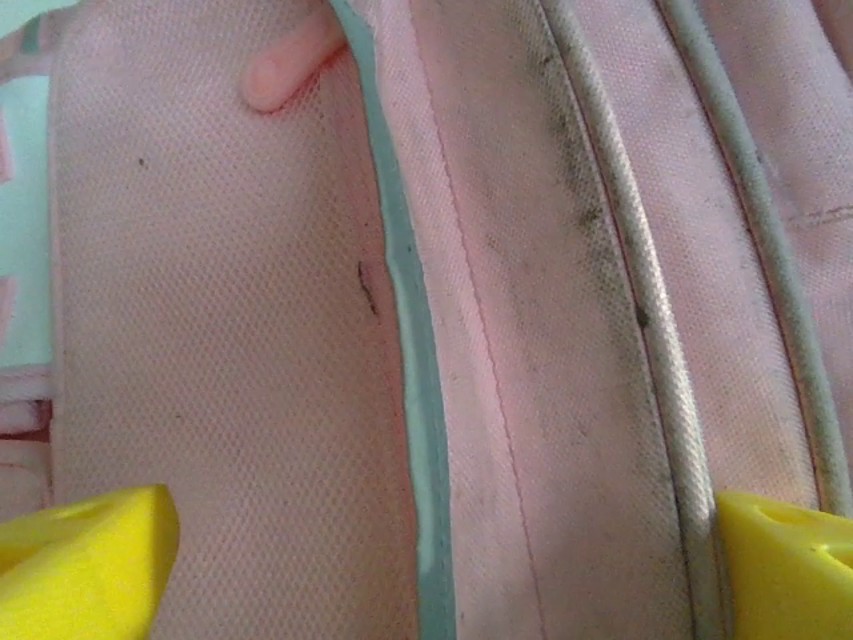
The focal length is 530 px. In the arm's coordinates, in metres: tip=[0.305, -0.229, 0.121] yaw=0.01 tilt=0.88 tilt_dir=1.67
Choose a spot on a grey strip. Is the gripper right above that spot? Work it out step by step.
Grey strip: at (833, 486)
Spot straight below the gripper: (432, 514)
Error right in the image ≈ 0.077 m
Error up in the image ≈ 0.006 m
Image right, in the arm's axes = (cos(yaw), sin(yaw)) = (cos(0.01), sin(0.01)) = (1.000, 0.010)
Image up, in the arm's axes = (-sin(yaw), cos(yaw)) = (-0.010, 1.000)
Move = error right * image right + error up * image up = 0.077 * (1.000, 0.010) + 0.006 * (-0.010, 1.000) = (0.077, 0.007) m
Goal = tip + move = (0.305, -0.229) + (0.077, 0.007) = (0.382, -0.222) m
Length of the move = sqrt(0.077^2 + 0.007^2) = 0.077 m
Lined up (within 0.02 m)? 0.077 >= 0.02, so no
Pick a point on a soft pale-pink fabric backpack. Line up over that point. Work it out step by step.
Soft pale-pink fabric backpack: at (443, 330)
Spot straight below the gripper: (432, 514)
Error right in the image ≈ 0.002 m
Error up in the image ≈ 0.035 m
Image right, in the arm's axes = (cos(yaw), sin(yaw)) = (cos(0.01), sin(0.01)) = (1.000, 0.010)
Image up, in the arm's axes = (-sin(yaw), cos(yaw)) = (-0.010, 1.000)
Move = error right * image right + error up * image up = 0.002 * (1.000, 0.010) + 0.035 * (-0.010, 1.000) = (0.002, 0.035) m
Goal = tip + move = (0.305, -0.229) + (0.002, 0.035) = (0.307, -0.194) m
Length of the move = sqrt(0.002^2 + 0.035^2) = 0.035 m
Lined up before the move (within 0.02 m)? 0.035 >= 0.02, so no
